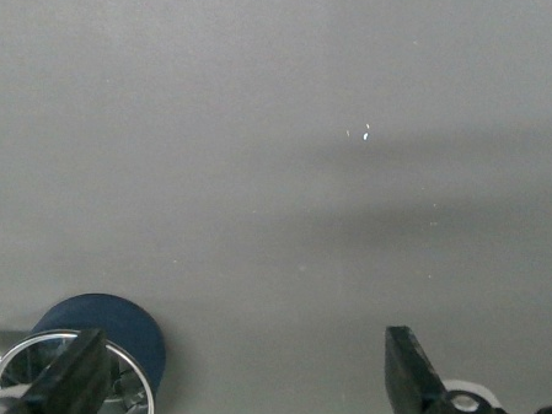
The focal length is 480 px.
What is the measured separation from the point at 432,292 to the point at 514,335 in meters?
0.120

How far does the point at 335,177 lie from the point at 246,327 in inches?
8.29

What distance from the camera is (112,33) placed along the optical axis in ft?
1.525

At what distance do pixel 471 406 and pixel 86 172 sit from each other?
1.585ft

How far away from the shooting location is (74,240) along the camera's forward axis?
540mm

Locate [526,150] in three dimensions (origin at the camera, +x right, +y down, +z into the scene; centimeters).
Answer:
(26.7, -6.1, 50.1)

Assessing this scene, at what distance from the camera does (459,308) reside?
565 mm

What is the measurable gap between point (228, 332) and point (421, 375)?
18.84 inches

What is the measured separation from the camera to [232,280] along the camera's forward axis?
556mm

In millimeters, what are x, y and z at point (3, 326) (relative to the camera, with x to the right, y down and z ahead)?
(-328, 143, 579)

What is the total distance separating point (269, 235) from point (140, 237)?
0.145m

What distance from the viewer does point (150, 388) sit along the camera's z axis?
51.0cm

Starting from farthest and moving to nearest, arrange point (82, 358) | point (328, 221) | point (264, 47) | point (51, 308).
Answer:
point (51, 308), point (328, 221), point (264, 47), point (82, 358)

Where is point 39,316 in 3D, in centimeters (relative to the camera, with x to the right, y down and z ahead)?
(-28.1, 13.0, 57.4)

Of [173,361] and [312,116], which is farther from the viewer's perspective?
[173,361]

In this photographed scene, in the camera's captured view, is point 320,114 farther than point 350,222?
No

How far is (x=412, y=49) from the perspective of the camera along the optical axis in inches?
18.40

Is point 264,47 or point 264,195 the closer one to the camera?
point 264,47

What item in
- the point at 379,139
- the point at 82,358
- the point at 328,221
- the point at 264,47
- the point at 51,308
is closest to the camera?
the point at 82,358

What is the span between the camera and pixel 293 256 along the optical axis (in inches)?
21.44

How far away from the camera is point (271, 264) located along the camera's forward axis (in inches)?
21.59

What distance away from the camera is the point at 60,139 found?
50.1 centimetres

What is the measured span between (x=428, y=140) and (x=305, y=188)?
0.140 metres
